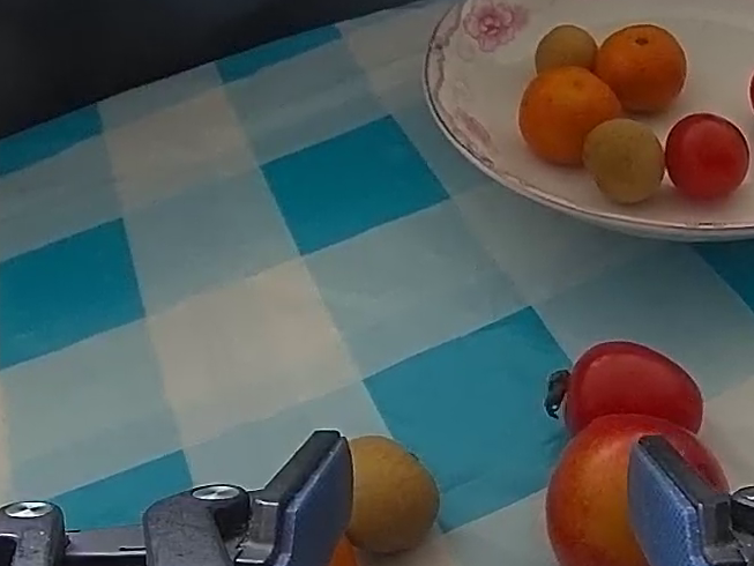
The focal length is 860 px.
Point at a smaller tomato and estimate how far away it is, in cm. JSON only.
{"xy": [706, 149], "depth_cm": 25.3}
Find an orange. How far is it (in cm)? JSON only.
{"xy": [565, 102], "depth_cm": 26.9}
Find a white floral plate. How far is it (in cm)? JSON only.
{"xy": [738, 4], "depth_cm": 33.4}
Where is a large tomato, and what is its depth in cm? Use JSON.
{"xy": [590, 524], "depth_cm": 16.6}
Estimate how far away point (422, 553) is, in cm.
20.1
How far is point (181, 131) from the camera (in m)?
0.33
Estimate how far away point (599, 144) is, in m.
0.26
